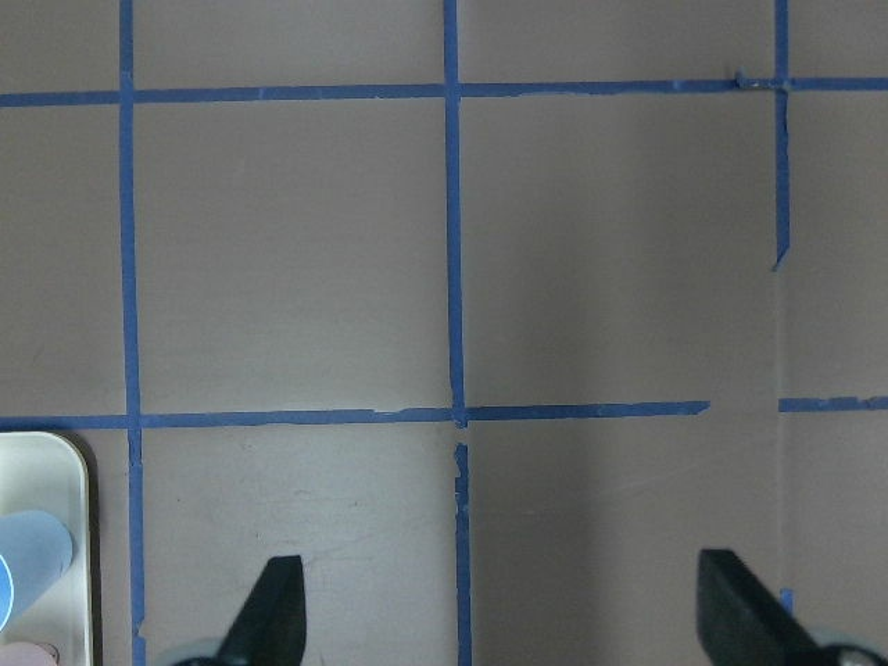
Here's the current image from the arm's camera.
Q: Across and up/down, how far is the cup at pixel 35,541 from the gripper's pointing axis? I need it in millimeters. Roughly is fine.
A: 291 mm to the left, 111 mm down.
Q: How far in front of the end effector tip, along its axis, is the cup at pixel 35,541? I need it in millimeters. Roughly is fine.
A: 256 mm.
